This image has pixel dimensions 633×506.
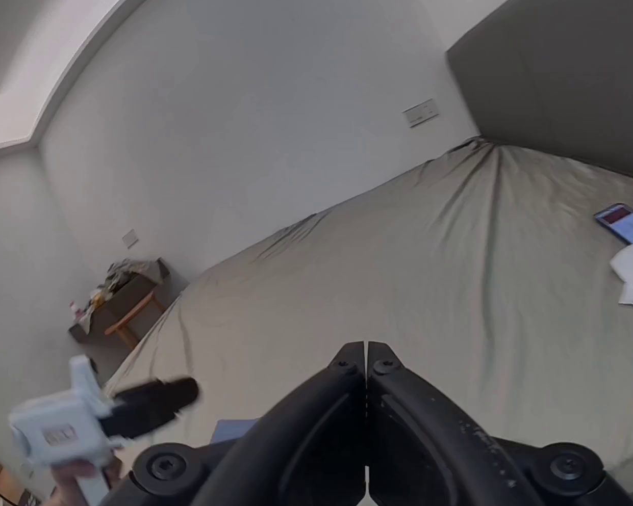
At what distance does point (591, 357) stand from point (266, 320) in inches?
29.37

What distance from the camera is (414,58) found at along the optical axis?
1.19m

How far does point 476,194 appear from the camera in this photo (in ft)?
2.49

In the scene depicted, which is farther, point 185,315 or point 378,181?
point 378,181

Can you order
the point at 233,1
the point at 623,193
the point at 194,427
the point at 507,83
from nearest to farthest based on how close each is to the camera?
the point at 623,193, the point at 194,427, the point at 507,83, the point at 233,1

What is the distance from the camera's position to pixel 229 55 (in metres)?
1.34

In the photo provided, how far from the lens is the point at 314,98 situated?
4.530ft

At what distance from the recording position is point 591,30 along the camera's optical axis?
249 mm

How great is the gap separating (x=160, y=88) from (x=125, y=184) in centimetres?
73.3

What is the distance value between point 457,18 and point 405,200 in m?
0.85

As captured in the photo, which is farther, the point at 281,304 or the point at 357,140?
the point at 357,140

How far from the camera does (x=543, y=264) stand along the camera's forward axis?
38.9 centimetres

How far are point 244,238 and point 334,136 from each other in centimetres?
83.8

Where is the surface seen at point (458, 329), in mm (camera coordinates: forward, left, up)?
(409, -217, -127)

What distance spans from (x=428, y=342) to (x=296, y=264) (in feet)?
2.37

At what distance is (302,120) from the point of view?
144.3 centimetres

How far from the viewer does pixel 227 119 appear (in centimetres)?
150.4

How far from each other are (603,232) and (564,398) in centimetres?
33.1

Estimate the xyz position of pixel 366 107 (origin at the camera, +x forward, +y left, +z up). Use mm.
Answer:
(1356, -241, 755)

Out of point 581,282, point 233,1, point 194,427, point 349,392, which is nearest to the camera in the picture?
point 349,392

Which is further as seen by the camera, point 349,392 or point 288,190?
point 288,190

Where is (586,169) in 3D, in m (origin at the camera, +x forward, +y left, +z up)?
(0.492, -0.682, 0.199)

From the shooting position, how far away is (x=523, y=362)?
0.29 metres
